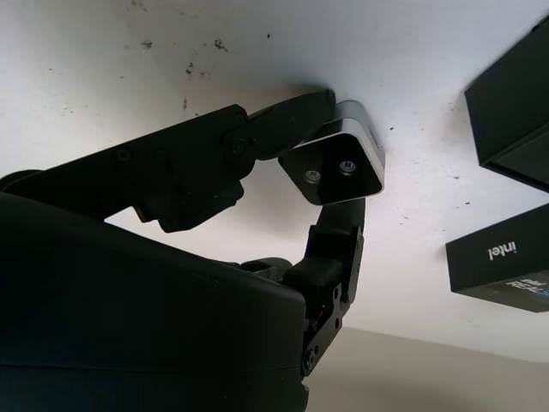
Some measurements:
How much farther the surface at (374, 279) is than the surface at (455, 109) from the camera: 23.1 centimetres.
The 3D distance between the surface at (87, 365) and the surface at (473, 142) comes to 18.1 centimetres.
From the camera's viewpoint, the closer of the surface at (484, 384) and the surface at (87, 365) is the surface at (87, 365).
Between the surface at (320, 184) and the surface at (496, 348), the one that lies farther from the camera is the surface at (496, 348).
